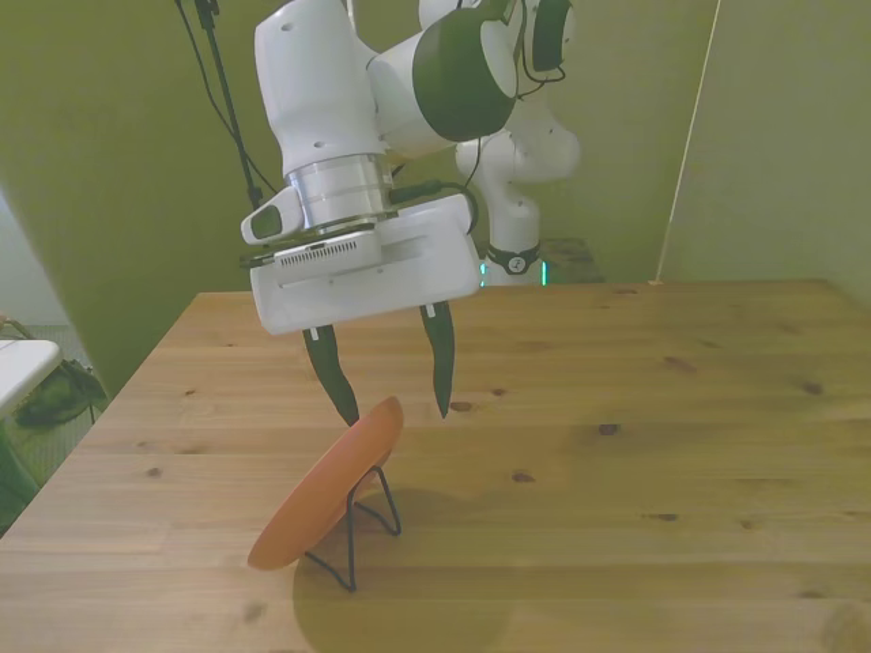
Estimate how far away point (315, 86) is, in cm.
38.9
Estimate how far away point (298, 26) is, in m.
0.385
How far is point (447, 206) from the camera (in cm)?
41.5
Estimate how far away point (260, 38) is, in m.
0.396
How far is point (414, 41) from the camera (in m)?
0.426
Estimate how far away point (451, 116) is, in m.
0.422
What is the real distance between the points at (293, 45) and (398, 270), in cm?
17.9
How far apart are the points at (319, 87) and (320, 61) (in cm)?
1.8
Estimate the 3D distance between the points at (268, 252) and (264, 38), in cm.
16.0
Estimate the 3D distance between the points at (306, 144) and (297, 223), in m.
0.060
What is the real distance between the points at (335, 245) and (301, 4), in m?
0.175
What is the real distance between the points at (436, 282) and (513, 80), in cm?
17.6
